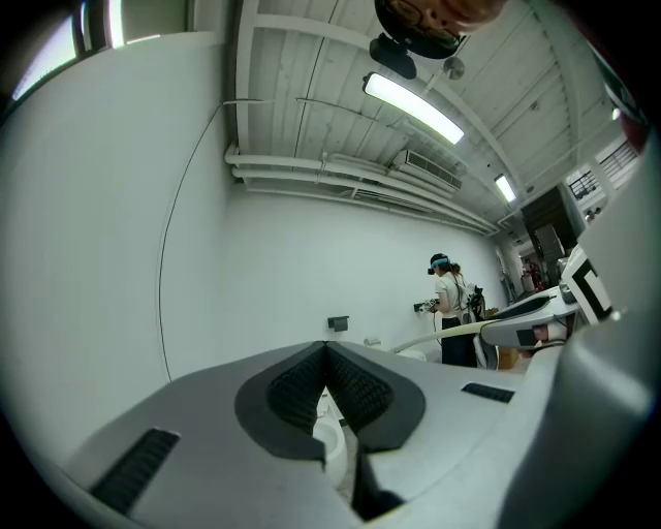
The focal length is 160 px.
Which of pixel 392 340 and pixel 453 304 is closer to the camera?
pixel 453 304

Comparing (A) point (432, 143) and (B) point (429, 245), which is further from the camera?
(B) point (429, 245)

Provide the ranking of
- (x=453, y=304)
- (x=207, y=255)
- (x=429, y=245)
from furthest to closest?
(x=429, y=245) → (x=453, y=304) → (x=207, y=255)

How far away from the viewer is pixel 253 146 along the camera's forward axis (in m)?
1.34

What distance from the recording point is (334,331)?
1.35 metres

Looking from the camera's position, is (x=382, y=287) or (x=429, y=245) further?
(x=429, y=245)

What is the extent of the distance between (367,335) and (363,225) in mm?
1272

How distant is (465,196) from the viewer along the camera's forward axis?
2325mm

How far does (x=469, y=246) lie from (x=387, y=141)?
2.94 m

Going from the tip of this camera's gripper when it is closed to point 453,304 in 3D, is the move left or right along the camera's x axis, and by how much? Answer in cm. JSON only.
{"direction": "right", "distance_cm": 110.6}

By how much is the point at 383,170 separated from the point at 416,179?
18.28 inches

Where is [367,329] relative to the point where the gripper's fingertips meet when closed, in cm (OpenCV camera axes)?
(36.6, 58.6, 134.0)

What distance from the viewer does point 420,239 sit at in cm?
218.4

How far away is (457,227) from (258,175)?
12.461 feet

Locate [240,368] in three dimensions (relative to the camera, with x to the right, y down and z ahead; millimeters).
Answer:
(-46, 54, 65)

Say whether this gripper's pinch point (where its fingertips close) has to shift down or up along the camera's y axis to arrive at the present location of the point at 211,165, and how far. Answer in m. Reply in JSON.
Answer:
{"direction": "up", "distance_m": 0.808}

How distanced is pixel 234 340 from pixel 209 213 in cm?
103.6

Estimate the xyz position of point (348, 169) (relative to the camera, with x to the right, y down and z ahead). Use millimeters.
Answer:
(197, -970, 1446)

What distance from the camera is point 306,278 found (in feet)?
4.74

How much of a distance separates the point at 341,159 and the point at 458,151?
4.977 feet

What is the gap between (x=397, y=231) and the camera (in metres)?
2.06

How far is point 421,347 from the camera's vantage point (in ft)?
5.14

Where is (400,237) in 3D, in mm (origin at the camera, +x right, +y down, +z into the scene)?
(986, -381, 2039)

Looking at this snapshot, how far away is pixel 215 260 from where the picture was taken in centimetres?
118.6

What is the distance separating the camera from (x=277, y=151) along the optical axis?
1.46 meters

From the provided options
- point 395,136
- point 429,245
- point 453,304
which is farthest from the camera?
point 429,245

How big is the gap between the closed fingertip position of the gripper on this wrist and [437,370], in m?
0.07
